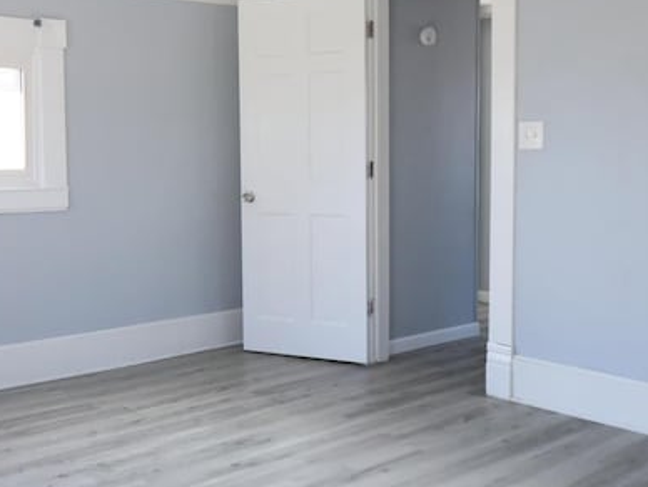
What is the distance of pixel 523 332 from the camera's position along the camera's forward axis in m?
3.52

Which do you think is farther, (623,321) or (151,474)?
(623,321)

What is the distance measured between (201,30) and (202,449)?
8.11ft

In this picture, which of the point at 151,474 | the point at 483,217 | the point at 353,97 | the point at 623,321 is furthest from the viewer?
the point at 483,217

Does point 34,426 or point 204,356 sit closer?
point 34,426

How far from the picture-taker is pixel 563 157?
10.9 feet

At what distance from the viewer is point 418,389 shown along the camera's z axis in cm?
372

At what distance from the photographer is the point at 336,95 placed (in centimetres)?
397

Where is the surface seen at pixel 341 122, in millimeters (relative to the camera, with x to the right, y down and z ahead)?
(91, -651, 3975)

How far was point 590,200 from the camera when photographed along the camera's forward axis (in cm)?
325

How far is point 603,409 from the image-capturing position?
327cm

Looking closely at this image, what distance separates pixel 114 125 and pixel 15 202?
26.9 inches

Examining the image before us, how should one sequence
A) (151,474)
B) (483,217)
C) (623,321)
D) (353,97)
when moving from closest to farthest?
1. (151,474)
2. (623,321)
3. (353,97)
4. (483,217)

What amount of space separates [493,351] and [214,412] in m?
1.33

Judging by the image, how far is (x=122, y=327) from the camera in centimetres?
408

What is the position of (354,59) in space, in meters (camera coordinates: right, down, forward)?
(0.16, -0.98, 3.91)

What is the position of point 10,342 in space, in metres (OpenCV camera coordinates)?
(-1.58, 0.50, 3.67)

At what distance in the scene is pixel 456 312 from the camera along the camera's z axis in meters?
4.72

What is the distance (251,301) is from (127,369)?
2.61 feet

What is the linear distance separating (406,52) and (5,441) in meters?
2.90

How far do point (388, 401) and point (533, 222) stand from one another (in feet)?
3.45

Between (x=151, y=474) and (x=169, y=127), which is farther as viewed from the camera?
(x=169, y=127)

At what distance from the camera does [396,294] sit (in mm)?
4381
